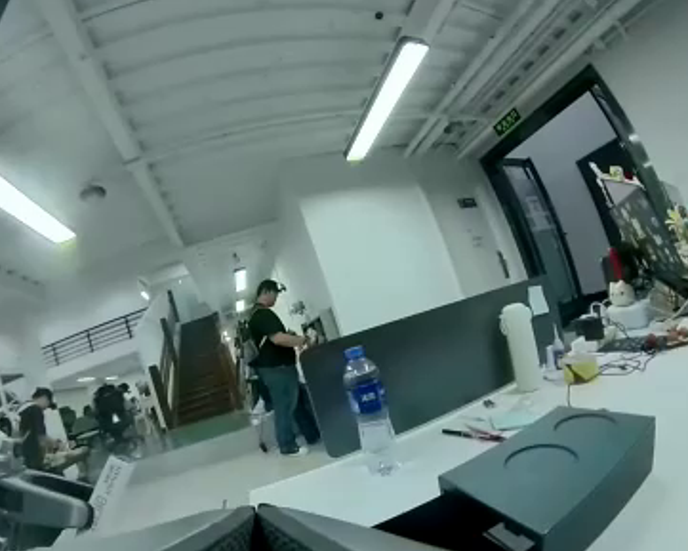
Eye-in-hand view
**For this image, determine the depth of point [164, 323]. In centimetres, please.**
approx. 321.2 centimetres

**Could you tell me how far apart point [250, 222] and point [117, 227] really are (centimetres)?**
approx. 168.7 centimetres

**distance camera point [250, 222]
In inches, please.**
approx. 148.8 inches

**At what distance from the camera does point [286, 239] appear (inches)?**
approx. 132.2 inches

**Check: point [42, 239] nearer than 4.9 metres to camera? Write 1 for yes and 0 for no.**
1

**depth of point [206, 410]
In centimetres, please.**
approx. 306.7 centimetres

